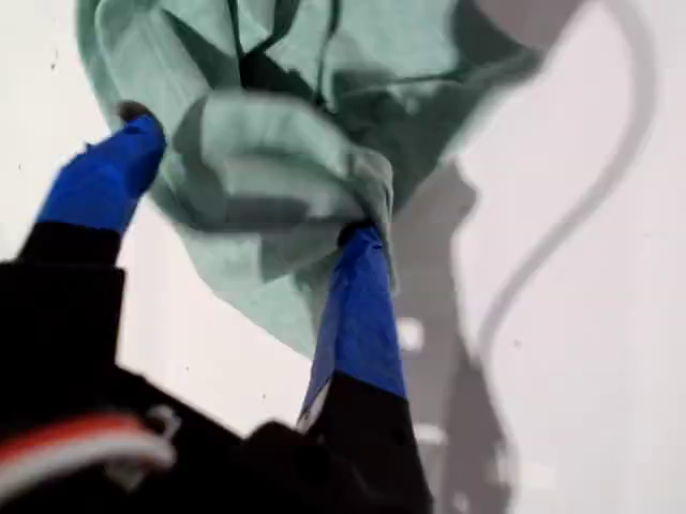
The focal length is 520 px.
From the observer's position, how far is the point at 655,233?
20.7cm

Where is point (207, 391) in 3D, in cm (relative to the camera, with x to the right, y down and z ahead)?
(-8.4, 8.6, 33.6)

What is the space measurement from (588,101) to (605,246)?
0.058 meters

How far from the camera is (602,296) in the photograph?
0.716 feet

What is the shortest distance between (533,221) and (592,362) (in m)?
0.065

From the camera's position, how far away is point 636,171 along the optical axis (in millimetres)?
205

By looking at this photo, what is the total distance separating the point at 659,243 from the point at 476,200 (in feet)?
0.234

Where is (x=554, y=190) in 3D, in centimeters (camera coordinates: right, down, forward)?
(8.8, -2.7, 21.6)

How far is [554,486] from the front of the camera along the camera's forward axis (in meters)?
0.238

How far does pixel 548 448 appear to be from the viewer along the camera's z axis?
0.774ft

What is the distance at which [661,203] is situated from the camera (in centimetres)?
20.4

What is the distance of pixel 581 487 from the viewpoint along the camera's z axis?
0.771 ft

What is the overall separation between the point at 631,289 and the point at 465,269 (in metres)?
0.065

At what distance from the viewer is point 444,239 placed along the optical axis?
9.26 inches

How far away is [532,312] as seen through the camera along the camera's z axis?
229 millimetres

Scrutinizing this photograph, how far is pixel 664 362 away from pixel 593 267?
1.88 inches

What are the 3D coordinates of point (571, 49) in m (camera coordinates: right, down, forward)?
(0.088, -0.079, 0.202)

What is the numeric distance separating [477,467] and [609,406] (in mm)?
65
